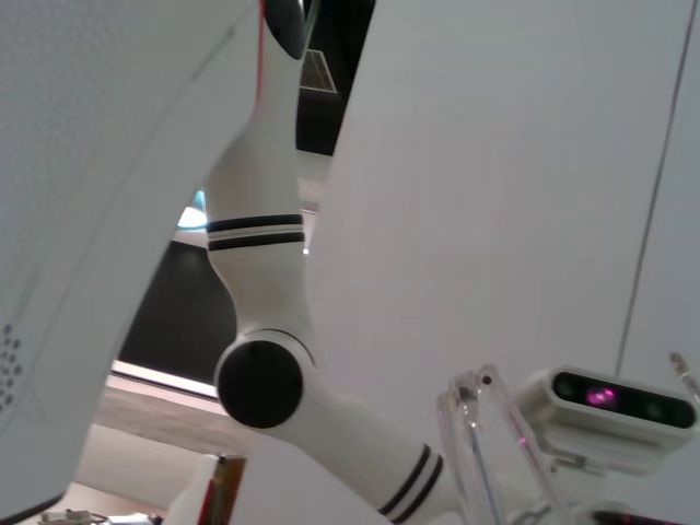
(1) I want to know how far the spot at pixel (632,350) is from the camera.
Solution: Somewhere near 0.737 m.
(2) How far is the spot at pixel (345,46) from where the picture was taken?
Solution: 3.819 m.
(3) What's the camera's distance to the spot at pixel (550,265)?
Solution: It's about 0.775 m away.
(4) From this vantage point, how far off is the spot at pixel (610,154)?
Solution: Around 0.802 m.
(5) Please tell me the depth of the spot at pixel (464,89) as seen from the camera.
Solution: 0.869 m.
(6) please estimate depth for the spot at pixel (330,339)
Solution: 0.799 m, roughly.
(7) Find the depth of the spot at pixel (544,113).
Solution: It's about 0.838 m away.
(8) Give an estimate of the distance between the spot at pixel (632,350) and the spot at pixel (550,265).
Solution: My estimate is 0.128 m.
